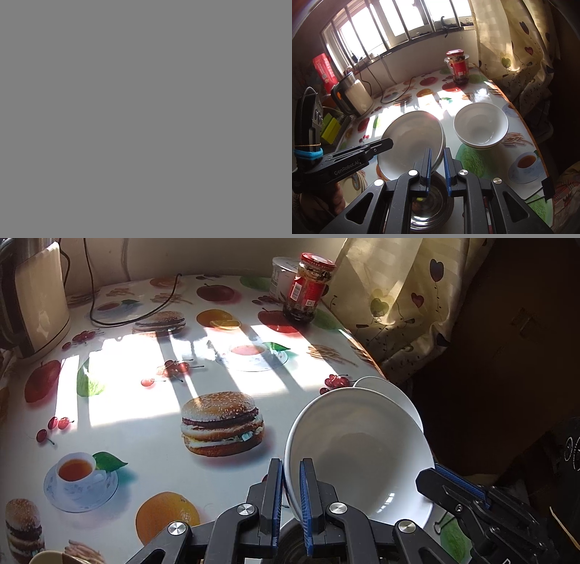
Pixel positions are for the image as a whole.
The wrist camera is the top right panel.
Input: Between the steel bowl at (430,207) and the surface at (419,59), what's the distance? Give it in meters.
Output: The distance from the steel bowl at (430,207) to the surface at (419,59) is 0.650 m.
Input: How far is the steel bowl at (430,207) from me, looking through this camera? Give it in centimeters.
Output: In camera coordinates, the steel bowl at (430,207) has a depth of 17.2 cm.
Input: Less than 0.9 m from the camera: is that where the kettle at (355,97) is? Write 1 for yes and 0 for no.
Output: 1
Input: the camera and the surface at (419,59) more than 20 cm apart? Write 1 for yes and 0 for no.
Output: 1
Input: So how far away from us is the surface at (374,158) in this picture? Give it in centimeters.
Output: Measured from the camera, the surface at (374,158) is 29.5 cm away.
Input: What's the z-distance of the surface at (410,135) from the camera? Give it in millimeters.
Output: The surface at (410,135) lies at roughly 181 mm from the camera.
